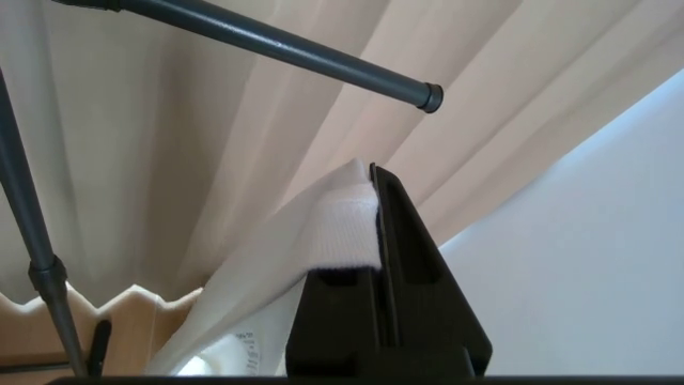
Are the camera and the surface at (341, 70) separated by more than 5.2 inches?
Yes.

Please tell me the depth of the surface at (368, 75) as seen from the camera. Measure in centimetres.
24.6 centimetres.

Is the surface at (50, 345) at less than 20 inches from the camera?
No.

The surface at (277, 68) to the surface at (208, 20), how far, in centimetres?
34.2 centimetres.

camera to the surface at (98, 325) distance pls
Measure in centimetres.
104.1 centimetres.

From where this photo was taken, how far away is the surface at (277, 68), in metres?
0.529 metres.

